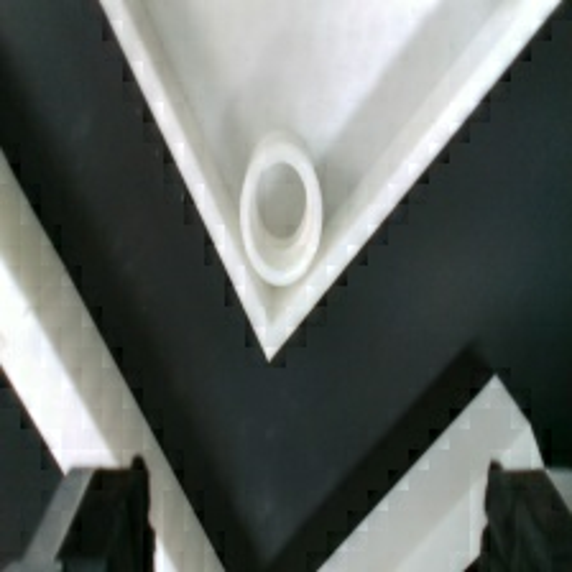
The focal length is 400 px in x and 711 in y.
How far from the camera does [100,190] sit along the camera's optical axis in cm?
18.0

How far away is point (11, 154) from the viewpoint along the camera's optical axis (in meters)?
0.177

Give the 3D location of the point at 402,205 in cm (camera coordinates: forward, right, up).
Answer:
(18.7, 5.2, 2.0)

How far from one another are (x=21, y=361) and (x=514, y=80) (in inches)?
8.78

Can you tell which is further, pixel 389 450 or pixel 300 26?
pixel 389 450

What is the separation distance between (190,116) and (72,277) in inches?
2.75

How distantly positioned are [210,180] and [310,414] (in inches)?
3.28

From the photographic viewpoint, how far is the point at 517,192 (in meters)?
0.190

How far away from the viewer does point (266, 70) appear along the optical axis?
0.175 meters

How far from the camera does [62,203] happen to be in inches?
7.11

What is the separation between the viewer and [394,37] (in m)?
0.175

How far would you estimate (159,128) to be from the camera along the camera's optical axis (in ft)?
0.578

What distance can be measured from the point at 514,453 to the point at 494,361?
0.089ft

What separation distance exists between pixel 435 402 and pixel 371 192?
76 millimetres

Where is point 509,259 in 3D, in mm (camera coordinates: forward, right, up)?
(195, 105, 6)

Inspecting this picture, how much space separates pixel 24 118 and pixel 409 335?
0.603ft

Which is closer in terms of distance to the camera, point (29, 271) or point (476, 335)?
point (29, 271)

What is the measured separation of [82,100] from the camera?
0.174 meters

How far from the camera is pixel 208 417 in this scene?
0.202 metres

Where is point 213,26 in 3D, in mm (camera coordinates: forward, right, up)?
(172, -33, 61)
